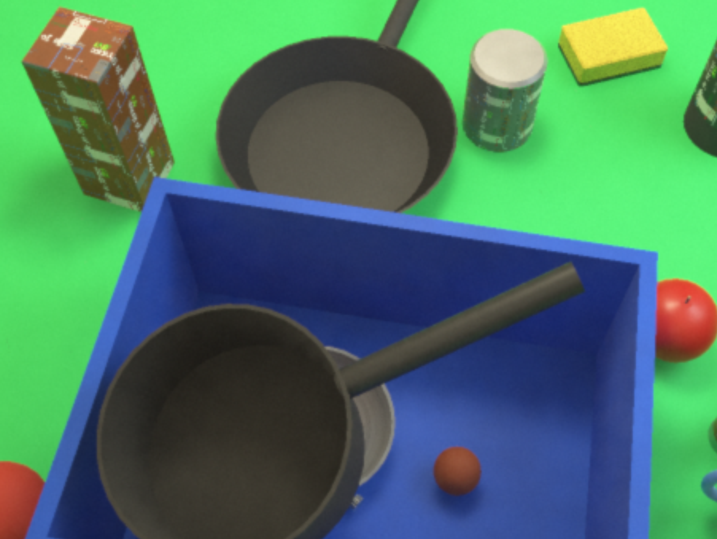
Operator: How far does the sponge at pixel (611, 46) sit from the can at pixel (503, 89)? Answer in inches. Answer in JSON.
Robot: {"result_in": 7.5}
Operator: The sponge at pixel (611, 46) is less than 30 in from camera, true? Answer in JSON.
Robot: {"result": false}
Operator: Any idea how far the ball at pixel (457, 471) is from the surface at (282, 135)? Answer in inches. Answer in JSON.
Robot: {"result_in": 15.9}
